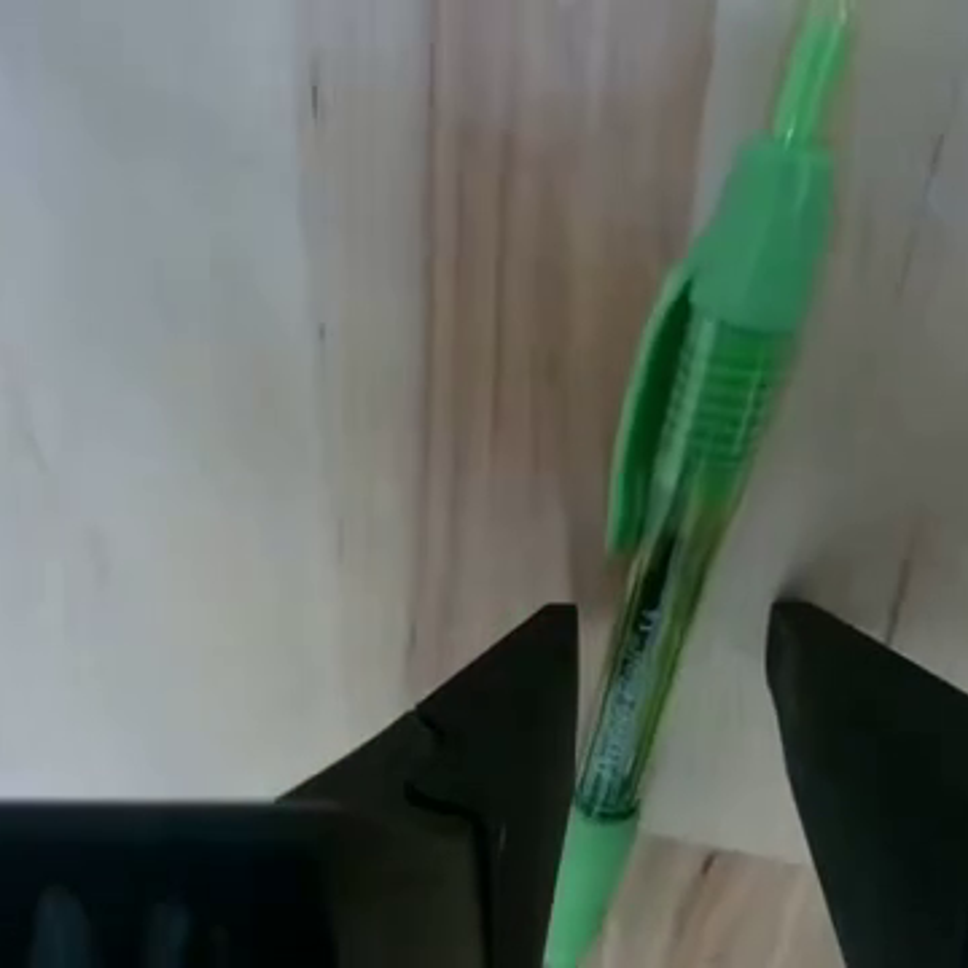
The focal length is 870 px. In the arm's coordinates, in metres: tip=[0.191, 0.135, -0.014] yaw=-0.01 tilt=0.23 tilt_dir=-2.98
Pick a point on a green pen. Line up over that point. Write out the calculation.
Green pen: pixel (708, 404)
Where the gripper would land: (683, 645)
Gap right in the picture: about 0.003 m
Gap up in the picture: about 0.033 m
Picture right, in the arm's axes = (cos(yaw), sin(yaw)) = (cos(-0.01), sin(-0.01)) = (1.000, -0.010)
Picture up, in the arm's axes = (-sin(yaw), cos(yaw)) = (0.010, 1.000)
Move = gap right * picture right + gap up * picture up = 0.003 * (1.000, -0.010) + 0.033 * (0.010, 1.000) = (0.003, 0.033) m
Goal = tip + move = (0.191, 0.135) + (0.003, 0.033) = (0.194, 0.168) m
Distance to move = sqrt(0.003^2 + 0.033^2) = 0.033 m
Lined up before the move (within 0.02 m)? 0.033 >= 0.02, so no
